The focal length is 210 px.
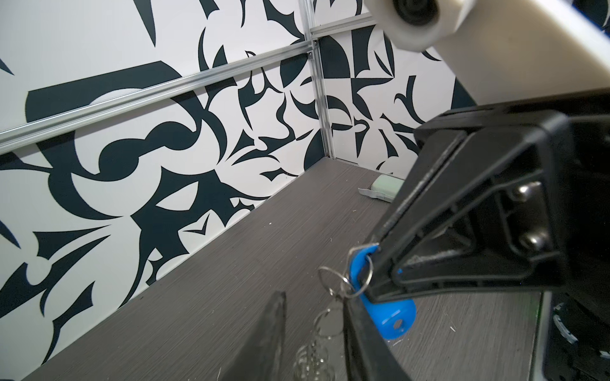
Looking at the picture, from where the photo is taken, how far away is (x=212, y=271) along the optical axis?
574 mm

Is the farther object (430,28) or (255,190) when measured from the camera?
(255,190)

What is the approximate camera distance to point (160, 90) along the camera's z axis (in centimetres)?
50.7

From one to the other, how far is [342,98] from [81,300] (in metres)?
0.934

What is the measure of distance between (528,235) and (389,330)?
0.069 m

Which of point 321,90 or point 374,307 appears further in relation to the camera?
point 321,90

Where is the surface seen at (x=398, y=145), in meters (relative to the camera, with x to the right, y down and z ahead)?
(0.303, -0.120, 0.756)

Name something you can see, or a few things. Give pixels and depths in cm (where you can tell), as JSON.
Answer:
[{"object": "blue-tagged key", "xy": [389, 317], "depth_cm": 9.9}, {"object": "keyring", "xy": [329, 280]}]

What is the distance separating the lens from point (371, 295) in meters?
0.090

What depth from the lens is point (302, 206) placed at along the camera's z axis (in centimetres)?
72.0

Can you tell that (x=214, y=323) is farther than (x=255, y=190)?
No

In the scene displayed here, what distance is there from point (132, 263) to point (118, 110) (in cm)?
37.0

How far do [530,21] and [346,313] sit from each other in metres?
0.115

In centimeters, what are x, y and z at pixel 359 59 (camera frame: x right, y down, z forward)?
(15.3, -37.7, 70.2)

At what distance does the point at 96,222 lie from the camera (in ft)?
1.635

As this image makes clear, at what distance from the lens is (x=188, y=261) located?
2.049 feet

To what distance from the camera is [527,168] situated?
0.242 feet

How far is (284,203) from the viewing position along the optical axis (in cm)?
75.4
